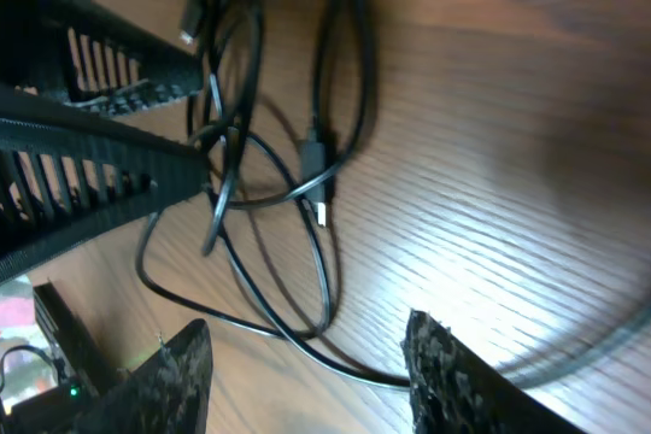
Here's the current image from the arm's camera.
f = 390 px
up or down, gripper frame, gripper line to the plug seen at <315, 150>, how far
Up 2.7 centimetres
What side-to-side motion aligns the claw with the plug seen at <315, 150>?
Right 0.6 centimetres
